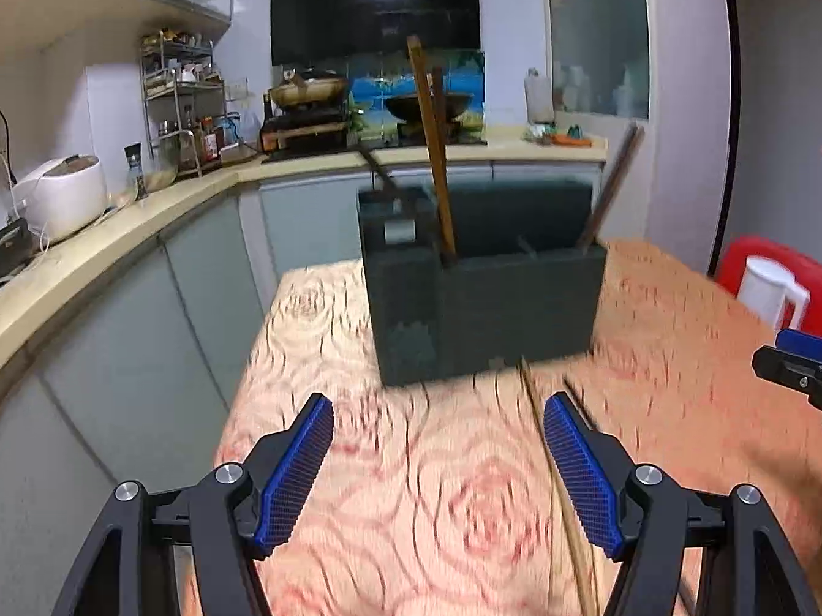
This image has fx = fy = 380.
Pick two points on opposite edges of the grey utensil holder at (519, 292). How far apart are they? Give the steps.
True size ≈ 16.2 cm
Opposite edges: (476, 185), (497, 368)
Apparent size = sqrt((497 - 476)^2 + (368 - 185)^2) = 184 px
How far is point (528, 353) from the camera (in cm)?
34.0
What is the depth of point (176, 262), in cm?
70.3
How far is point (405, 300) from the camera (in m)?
0.288
